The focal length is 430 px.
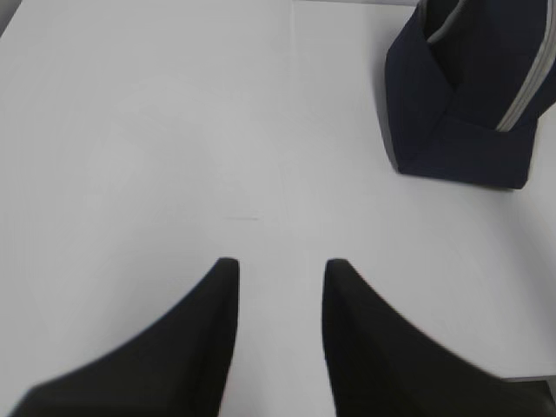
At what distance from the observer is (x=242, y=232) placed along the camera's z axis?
0.419 m

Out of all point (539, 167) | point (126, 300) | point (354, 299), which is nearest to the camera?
point (354, 299)

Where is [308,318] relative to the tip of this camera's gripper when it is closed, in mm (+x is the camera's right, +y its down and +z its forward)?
(24, 75, 249)

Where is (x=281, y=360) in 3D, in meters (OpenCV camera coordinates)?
(0.003, 0.134, 0.346)

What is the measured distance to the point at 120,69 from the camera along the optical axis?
559mm

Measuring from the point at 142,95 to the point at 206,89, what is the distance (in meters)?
0.078

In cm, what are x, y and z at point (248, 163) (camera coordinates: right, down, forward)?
(-3.2, -3.4, 47.5)

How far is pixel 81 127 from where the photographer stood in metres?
0.491

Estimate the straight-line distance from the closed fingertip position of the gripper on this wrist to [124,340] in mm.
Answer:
273

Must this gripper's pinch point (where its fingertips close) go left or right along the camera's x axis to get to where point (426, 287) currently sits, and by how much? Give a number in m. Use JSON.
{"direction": "right", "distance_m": 0.135}

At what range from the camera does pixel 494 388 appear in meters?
0.061

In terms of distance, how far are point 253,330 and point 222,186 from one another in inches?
6.25

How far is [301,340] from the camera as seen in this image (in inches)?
14.06

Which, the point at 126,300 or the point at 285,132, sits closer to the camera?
the point at 126,300

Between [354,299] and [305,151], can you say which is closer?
[354,299]

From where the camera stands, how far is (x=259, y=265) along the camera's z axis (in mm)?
397

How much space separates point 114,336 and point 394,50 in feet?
1.515

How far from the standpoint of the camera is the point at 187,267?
39.2cm

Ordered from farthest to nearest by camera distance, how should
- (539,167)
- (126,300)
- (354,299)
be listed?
(539,167), (126,300), (354,299)

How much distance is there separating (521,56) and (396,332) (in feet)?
1.129

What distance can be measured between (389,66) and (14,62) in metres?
0.487

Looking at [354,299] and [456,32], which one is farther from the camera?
[456,32]

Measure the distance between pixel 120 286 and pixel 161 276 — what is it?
3.5cm

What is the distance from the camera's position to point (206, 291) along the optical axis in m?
0.095

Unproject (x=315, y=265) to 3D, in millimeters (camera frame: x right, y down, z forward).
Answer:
(36, 67, 401)

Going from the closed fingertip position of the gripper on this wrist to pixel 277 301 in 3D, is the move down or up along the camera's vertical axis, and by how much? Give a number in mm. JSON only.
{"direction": "down", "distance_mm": 63}

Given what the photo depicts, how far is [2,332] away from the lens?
1.130ft
